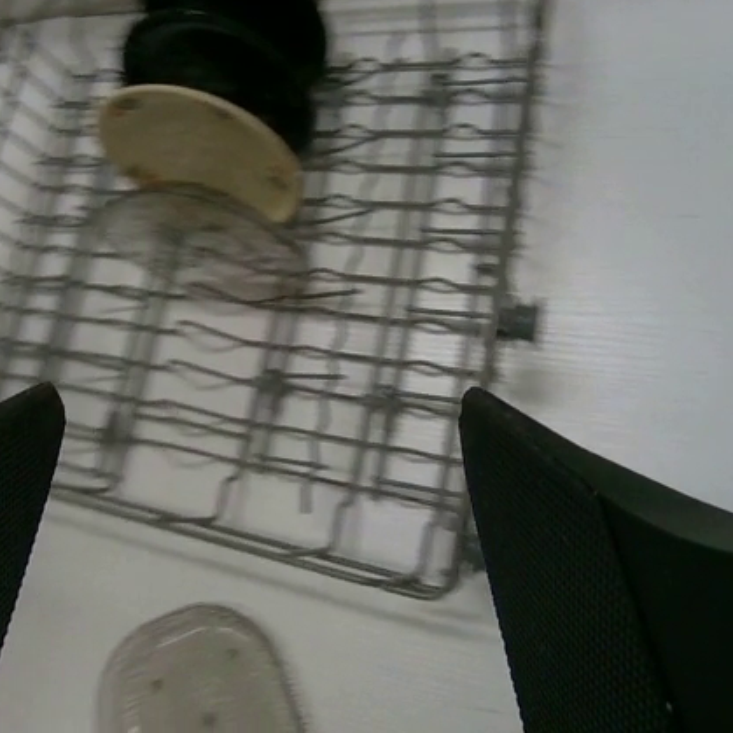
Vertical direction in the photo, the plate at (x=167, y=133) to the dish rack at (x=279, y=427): down.
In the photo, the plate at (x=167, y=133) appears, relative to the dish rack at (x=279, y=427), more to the left.
